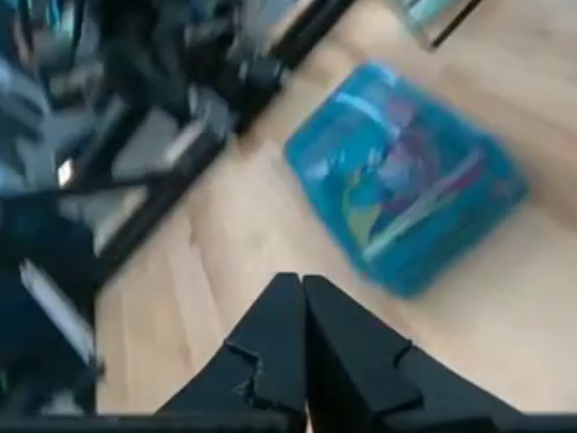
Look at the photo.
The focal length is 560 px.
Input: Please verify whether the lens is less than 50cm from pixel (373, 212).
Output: yes
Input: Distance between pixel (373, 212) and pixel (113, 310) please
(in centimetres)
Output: 45.5
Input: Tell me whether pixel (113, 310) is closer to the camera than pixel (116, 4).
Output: no
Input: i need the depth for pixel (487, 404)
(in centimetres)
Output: 6.3
